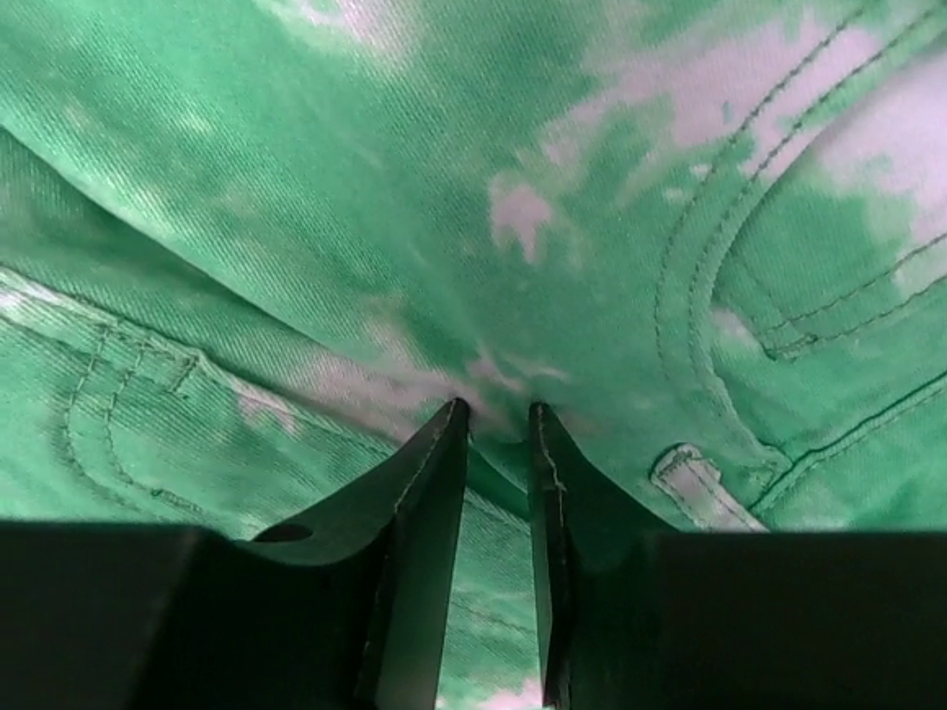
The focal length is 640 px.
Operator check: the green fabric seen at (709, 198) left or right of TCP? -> right
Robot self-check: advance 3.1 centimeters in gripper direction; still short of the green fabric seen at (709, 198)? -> no
